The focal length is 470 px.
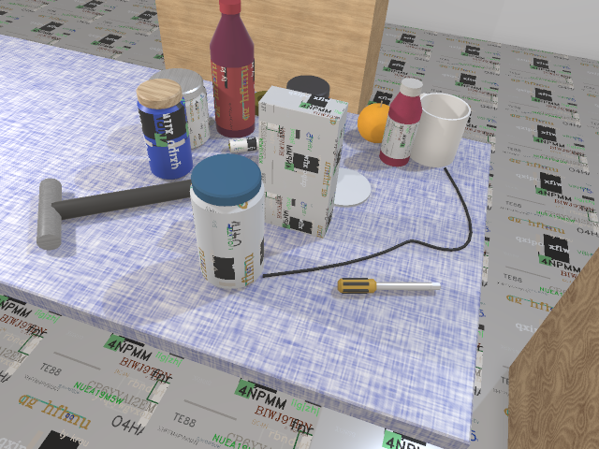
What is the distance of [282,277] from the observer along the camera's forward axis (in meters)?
0.57

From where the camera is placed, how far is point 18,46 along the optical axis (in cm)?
95.6

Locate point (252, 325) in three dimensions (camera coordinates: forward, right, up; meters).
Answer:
(0.518, -0.052, -0.112)

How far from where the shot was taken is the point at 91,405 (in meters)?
1.07

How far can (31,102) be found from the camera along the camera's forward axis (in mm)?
811

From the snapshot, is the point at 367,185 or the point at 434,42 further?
the point at 434,42

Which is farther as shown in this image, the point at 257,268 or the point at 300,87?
the point at 300,87

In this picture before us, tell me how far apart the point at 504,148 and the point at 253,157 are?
1.49 metres

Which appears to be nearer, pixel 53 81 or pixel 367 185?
pixel 367 185

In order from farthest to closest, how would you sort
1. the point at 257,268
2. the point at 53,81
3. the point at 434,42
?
the point at 434,42 > the point at 53,81 > the point at 257,268

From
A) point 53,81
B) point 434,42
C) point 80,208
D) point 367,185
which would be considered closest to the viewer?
point 80,208

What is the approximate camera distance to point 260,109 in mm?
515

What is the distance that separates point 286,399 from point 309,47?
123.6 centimetres

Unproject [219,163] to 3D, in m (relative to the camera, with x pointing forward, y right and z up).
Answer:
(0.485, -0.082, 0.063)

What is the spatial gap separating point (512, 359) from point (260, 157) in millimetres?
983

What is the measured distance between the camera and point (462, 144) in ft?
2.61

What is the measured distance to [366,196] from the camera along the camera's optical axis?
2.223ft

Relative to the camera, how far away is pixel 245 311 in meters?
0.53

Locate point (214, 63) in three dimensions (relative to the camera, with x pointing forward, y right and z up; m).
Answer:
(0.690, -0.124, 0.237)

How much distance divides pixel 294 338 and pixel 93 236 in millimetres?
293

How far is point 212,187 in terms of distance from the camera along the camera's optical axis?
457mm

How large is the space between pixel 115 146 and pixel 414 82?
46.2cm

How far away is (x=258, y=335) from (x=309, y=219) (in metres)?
0.17
